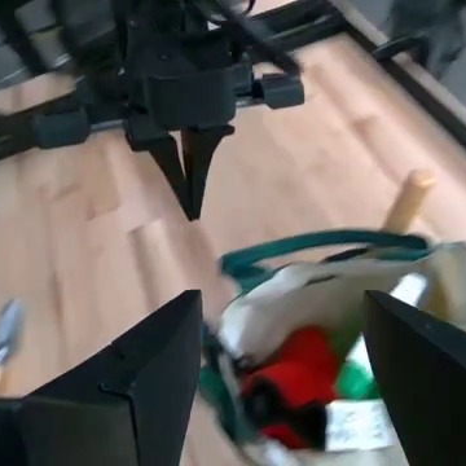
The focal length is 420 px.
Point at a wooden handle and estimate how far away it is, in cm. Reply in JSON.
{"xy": [418, 183], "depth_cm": 27.0}
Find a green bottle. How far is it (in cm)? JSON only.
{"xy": [355, 387], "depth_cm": 21.5}
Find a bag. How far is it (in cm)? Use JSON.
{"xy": [298, 295], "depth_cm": 29.5}
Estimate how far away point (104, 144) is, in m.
0.605
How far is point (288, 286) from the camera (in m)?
0.283
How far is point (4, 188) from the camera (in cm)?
58.5
